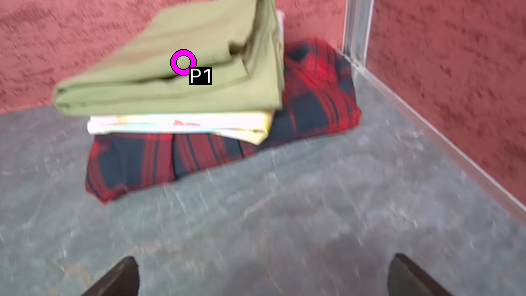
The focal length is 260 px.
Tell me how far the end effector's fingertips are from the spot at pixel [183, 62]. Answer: 0.175 m.
